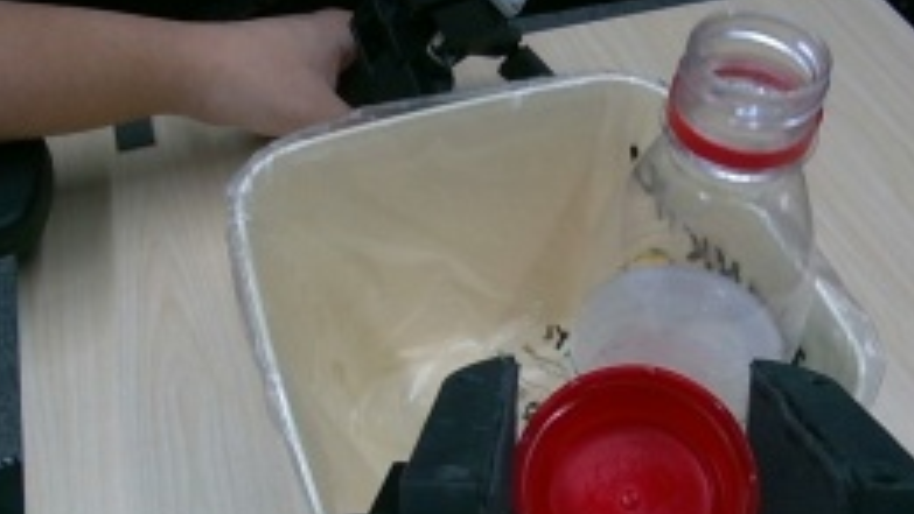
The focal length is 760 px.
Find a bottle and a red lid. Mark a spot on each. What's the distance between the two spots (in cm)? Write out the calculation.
Bottle: pixel (698, 305), depth ≈ 18.4 cm
Red lid: pixel (635, 473), depth ≈ 9.5 cm
Gap in the image plane ≈ 3.6 cm
Depth gap = 18.4 − 9.5 = 8.9 cm
Distance = √(gap in the image plane² + depth gap²) = √(3.6² + 8.9²) = 9.6 cm
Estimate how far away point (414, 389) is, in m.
0.359
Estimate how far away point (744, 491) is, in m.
0.092
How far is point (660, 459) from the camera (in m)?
0.096
